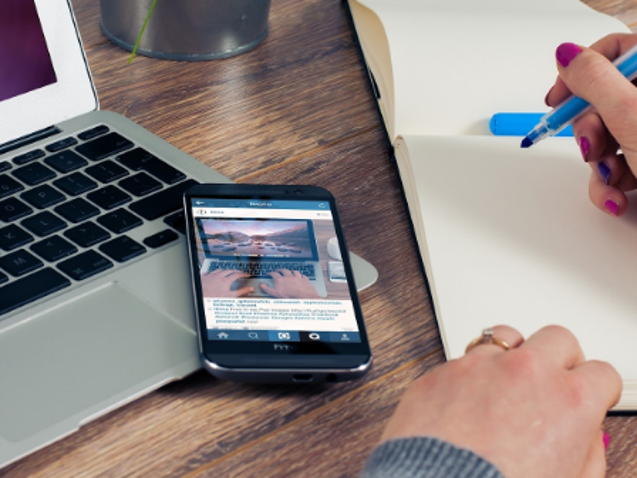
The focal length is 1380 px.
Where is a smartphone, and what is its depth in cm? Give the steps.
Position in the image: (272, 286)
Endpoints: (225, 185), (317, 381)
Apparent size = √((317 - 225)² + (381 - 185)²) = 217 px
Real size ≈ 9.6 cm
Distance = focal length × real size / apparent size = 1380 × 9.6 / 217 = 61.1 cm
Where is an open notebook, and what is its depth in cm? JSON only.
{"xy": [533, 192], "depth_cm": 70.6}
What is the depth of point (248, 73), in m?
0.827
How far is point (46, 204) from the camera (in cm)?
66.1
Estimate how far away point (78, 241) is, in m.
0.643
